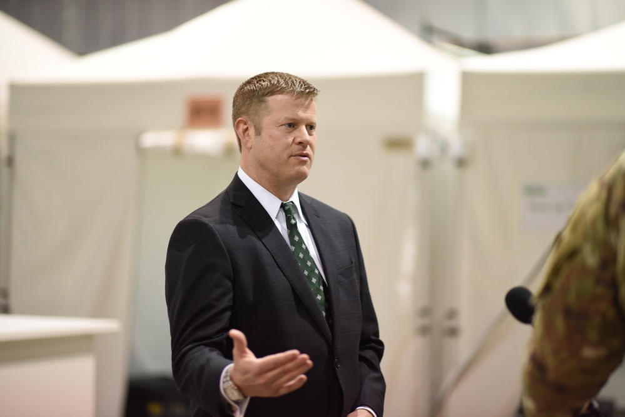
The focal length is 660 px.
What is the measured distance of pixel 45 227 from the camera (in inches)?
180

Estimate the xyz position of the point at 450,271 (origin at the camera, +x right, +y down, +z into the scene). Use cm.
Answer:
(86, 40, 410)

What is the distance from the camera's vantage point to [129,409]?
4.71 metres

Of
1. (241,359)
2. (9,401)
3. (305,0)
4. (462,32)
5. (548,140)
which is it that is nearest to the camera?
(241,359)

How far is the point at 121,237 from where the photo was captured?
4.45 metres

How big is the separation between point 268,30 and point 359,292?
3114 mm

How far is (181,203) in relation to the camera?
5.83 m

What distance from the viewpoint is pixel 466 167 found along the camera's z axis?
4.03 metres

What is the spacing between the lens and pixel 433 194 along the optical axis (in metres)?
4.19

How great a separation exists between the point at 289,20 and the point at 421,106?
127 cm

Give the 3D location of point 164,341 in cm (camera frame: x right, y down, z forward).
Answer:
(-135, 121, 596)

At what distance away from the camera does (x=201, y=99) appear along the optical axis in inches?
165

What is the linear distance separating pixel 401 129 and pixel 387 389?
1566 millimetres

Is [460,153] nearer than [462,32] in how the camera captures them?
Yes

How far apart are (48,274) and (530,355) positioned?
4.27 m

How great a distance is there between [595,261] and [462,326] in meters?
3.27

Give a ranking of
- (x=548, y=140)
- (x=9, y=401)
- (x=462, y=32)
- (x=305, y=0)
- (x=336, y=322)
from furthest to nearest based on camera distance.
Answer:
1. (x=462, y=32)
2. (x=305, y=0)
3. (x=548, y=140)
4. (x=9, y=401)
5. (x=336, y=322)

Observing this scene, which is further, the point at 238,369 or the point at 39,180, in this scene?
the point at 39,180

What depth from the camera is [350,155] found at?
13.4 feet

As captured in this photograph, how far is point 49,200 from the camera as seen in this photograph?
15.0 ft

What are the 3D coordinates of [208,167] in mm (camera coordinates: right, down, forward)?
(-930, -362, 5836)

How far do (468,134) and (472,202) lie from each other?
0.42 metres

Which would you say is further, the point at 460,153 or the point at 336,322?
the point at 460,153
